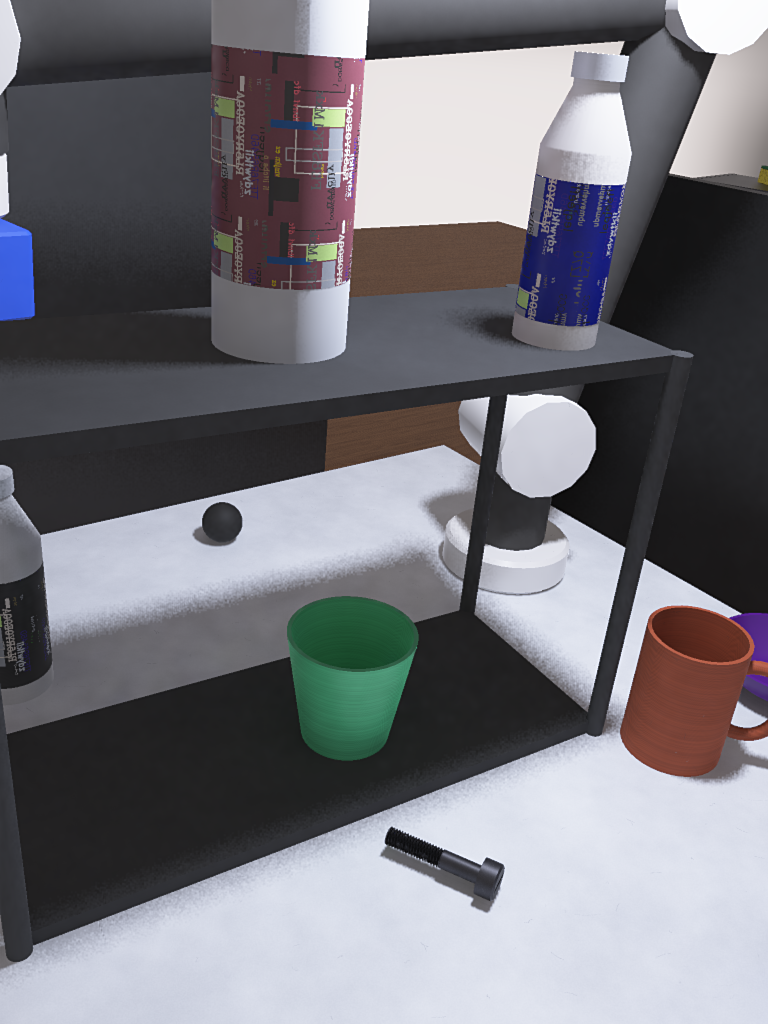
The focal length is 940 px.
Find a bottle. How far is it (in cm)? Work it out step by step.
Pixel: (575, 210)
Edge pixels: (554, 349), (600, 53)
Apparent size = √((600 - 554)² + (349 - 53)²) = 300 px
Real size ≈ 16.2 cm
Distance = focal length × real size / apparent size = 940 × 16.2 / 300 = 50.8 cm
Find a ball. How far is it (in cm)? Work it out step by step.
Pixel: (222, 522)
Edge pixels: (208, 508), (236, 536)
Apparent size = √((236 - 208)² + (536 - 508)²) = 40 px
Real size ≈ 4.0 cm
Distance = focal length × real size / apparent size = 940 × 4.0 / 40 = 94.0 cm
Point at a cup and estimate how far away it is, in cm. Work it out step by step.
Pixel: (345, 696)
Edge pixels: (315, 751), (364, 597)
Apparent size = √((364 - 315)² + (751 - 597)²) = 162 px
Real size ≈ 11.3 cm
Distance = focal length × real size / apparent size = 940 × 11.3 / 162 = 65.6 cm
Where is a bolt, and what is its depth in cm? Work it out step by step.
Pixel: (451, 862)
Edge pixels: (386, 835), (500, 884)
Apparent size = √((500 - 386)² + (884 - 835)²) = 124 px
Real size ≈ 7.7 cm
Distance = focal length × real size / apparent size = 940 × 7.7 / 124 = 58.4 cm
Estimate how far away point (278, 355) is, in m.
0.50
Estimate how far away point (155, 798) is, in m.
0.61
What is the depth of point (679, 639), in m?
0.71
